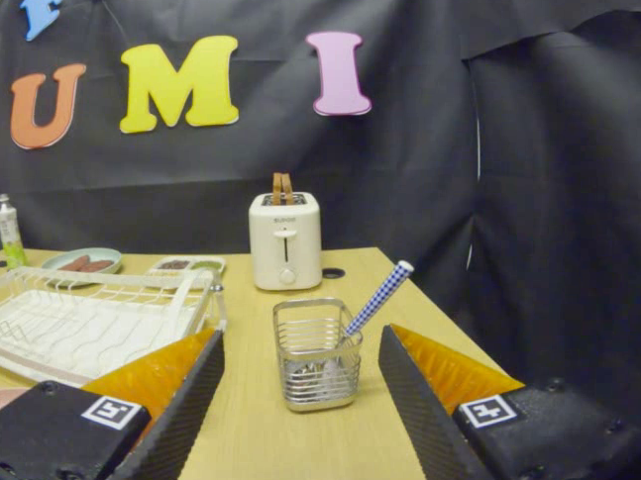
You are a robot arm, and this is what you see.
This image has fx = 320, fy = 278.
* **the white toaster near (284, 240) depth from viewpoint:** 52 cm
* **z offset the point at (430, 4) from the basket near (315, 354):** 48 cm
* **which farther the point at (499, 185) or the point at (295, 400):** the point at (499, 185)
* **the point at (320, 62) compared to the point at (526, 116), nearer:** the point at (526, 116)
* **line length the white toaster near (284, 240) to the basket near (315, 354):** 30 cm
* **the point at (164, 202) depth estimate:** 79 cm
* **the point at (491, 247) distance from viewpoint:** 85 cm
